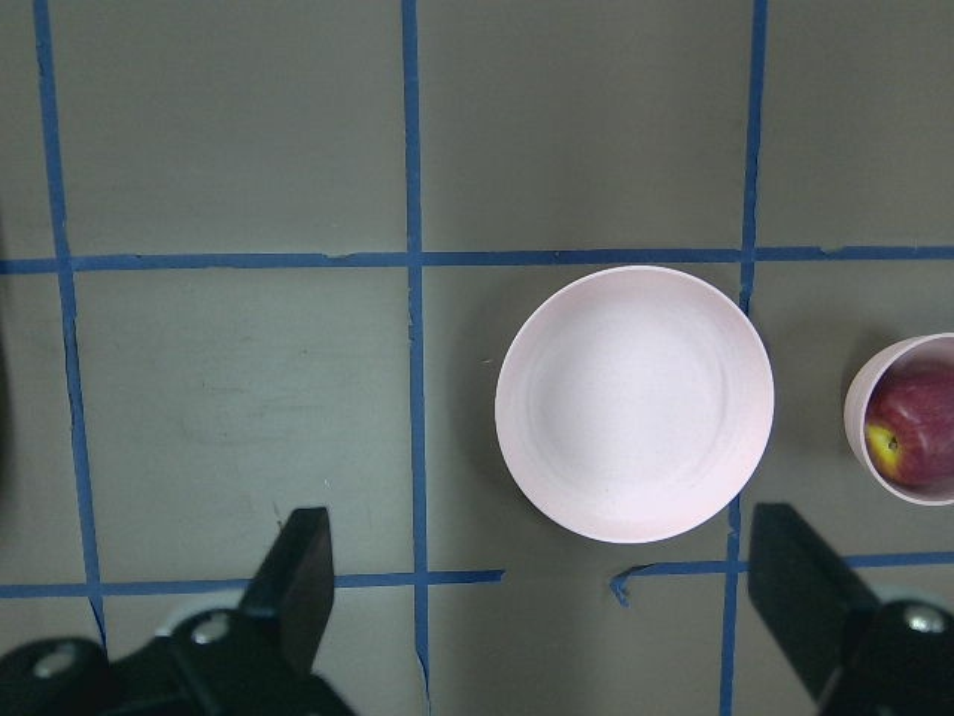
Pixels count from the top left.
[request] Relative to the TCP, is the apple off to the right? Return a boolean.
[reply] True
[request] Is the separation between the bowl at x=634, y=403 and the tool tip below 65 cm? Return a boolean.
[reply] True
[request] In gripper-forward terms, how far away is the apple from the tips? Answer in a sentence.
[reply] The remaining forward travel before the fingers are even with the apple is 30 cm.
